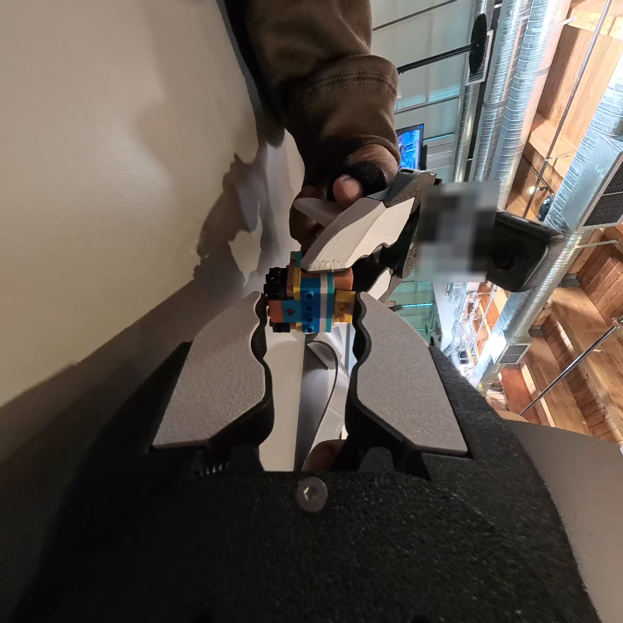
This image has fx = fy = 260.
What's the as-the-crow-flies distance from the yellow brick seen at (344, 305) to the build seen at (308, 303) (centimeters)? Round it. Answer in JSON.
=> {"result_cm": 2}
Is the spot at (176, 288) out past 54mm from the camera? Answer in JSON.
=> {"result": true}
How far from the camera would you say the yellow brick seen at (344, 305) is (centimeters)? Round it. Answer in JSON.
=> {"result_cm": 13}
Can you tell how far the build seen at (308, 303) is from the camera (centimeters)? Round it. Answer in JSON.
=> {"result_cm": 13}
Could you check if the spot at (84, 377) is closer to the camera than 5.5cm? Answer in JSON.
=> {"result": false}
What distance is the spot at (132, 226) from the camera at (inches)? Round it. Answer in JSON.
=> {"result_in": 4}
